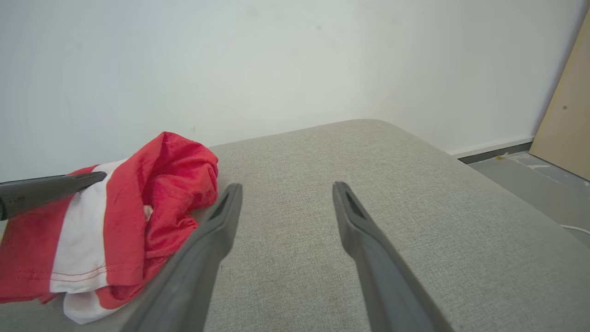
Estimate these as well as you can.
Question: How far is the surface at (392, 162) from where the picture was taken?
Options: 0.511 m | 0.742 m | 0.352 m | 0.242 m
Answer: 0.352 m

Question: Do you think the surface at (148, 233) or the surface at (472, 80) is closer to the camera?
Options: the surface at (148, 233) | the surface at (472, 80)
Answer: the surface at (148, 233)

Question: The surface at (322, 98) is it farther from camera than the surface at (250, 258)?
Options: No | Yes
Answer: Yes

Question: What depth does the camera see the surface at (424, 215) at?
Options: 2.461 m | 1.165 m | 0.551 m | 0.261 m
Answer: 0.261 m

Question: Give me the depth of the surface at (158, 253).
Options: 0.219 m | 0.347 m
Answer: 0.219 m

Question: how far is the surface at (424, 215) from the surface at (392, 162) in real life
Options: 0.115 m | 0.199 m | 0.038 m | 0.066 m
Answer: 0.115 m

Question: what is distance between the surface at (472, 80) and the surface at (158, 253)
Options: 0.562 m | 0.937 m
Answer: 0.937 m

